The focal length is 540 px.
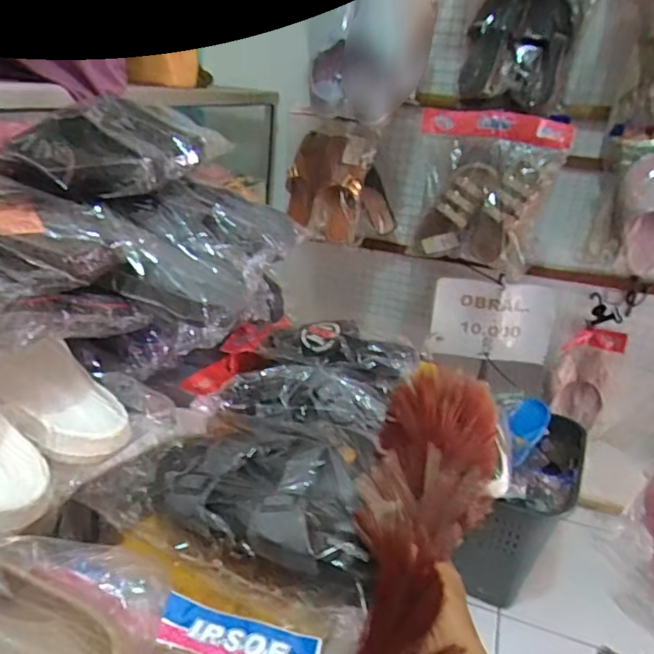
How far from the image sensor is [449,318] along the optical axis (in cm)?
149.5

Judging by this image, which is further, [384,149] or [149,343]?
[384,149]

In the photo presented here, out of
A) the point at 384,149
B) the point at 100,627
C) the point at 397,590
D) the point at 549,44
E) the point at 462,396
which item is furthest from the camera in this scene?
the point at 384,149

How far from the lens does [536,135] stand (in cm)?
121.7

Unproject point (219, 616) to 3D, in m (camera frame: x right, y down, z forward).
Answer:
(-0.087, 0.234, 0.433)

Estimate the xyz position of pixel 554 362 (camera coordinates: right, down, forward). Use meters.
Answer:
(0.623, 0.097, 1.515)

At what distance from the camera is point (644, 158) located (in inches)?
46.86

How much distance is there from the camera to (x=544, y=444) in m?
1.347

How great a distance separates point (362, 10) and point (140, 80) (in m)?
0.472

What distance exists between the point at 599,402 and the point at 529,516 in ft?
1.804

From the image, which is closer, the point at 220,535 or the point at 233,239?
the point at 220,535

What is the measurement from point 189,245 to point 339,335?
0.317 metres

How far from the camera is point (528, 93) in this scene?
1268mm

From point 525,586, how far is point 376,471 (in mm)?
928

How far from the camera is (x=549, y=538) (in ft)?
3.886

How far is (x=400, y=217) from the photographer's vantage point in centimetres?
155.3

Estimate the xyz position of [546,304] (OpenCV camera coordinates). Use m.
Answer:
(0.561, -0.058, 1.415)

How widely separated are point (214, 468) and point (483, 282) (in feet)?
3.424

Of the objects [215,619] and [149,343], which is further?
[149,343]

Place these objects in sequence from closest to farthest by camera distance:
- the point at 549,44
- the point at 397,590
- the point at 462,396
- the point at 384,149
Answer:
the point at 397,590 < the point at 462,396 < the point at 549,44 < the point at 384,149

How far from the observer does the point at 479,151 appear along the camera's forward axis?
1261 millimetres

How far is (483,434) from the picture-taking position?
538 millimetres

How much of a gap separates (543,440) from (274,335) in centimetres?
82.6
